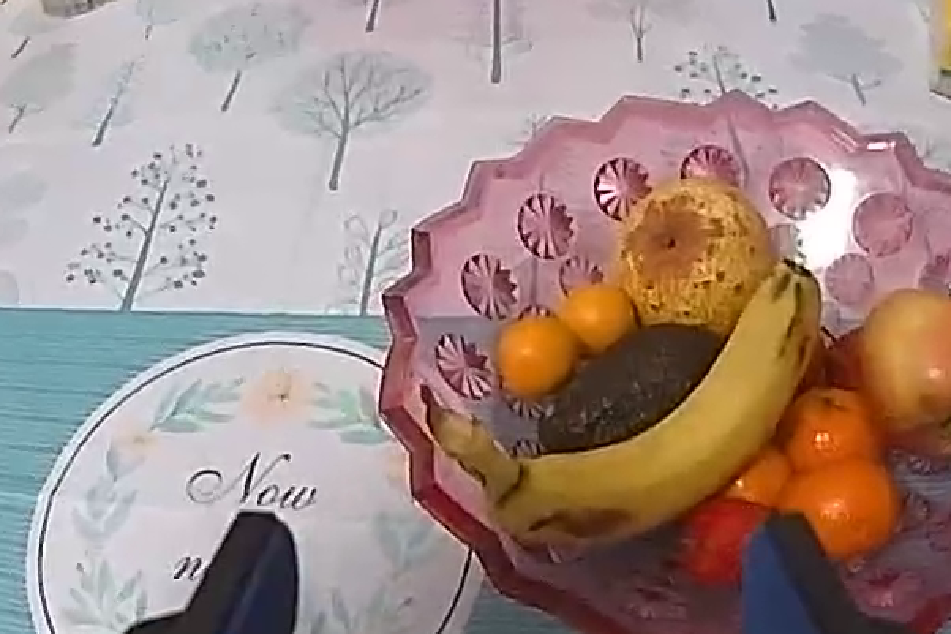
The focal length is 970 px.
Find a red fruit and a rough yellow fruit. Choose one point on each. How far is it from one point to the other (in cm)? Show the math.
Red fruit: pixel (714, 536), depth ≈ 31.8 cm
Rough yellow fruit: pixel (699, 252), depth ≈ 39.0 cm
Difference across the image ≈ 9.9 cm
Depth difference = 39.0 - 31.8 = 7.2 cm
Distance = √(difference across the image² + depth difference²) = √(9.9² + 7.2²) = 12.2 cm
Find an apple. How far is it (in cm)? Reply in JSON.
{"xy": [943, 370], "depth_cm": 31.9}
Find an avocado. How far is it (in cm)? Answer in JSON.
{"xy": [620, 386], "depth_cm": 36.3}
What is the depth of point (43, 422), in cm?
42.5
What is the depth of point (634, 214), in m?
0.411
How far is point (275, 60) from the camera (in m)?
0.609
